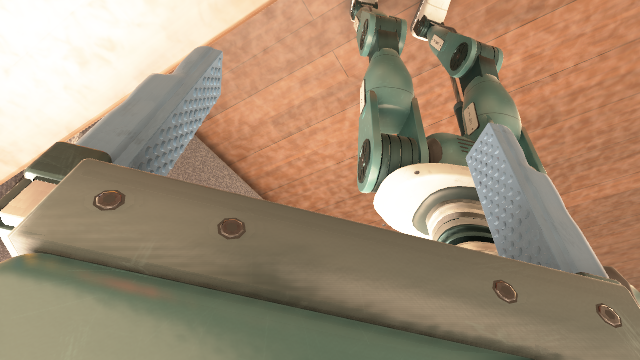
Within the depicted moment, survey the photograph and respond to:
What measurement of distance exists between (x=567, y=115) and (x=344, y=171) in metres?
1.080

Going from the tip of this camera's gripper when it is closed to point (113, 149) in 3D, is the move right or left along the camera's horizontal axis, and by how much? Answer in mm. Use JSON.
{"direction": "left", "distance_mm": 63}

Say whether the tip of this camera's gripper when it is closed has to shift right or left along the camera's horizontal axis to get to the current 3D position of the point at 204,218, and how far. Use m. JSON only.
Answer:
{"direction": "left", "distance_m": 0.034}

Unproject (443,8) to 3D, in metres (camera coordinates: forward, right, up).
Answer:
(1.256, 0.438, 0.608)

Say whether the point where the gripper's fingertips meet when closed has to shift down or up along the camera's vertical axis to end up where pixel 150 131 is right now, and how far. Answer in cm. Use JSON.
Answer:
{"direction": "down", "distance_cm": 1.7}

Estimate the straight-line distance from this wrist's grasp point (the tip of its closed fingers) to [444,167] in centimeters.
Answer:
46.7

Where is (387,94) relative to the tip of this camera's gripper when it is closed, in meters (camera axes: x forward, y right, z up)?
(0.564, 0.122, 0.141)

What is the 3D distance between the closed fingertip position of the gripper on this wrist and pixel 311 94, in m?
1.487

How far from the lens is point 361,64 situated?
58.37 inches

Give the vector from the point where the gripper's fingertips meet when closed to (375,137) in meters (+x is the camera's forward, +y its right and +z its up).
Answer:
(0.487, 0.086, 0.046)

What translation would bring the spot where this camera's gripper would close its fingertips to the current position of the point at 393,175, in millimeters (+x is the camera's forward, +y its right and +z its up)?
(448, 110, -23)

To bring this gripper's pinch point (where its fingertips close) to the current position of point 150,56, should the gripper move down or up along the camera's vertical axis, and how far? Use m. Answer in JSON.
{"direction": "up", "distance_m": 0.143}

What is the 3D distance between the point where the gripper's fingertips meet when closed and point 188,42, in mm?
415

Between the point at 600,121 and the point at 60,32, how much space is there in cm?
203.4

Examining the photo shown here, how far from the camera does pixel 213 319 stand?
0.048 metres

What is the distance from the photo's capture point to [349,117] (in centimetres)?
167.6

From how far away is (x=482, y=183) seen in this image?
140mm

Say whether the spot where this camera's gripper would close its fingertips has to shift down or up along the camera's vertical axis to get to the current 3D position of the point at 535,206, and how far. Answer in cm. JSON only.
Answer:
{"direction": "down", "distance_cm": 3.9}

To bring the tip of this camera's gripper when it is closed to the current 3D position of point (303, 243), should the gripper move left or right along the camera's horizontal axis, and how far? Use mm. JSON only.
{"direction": "left", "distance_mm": 17}

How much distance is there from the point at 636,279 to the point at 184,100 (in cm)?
359.3
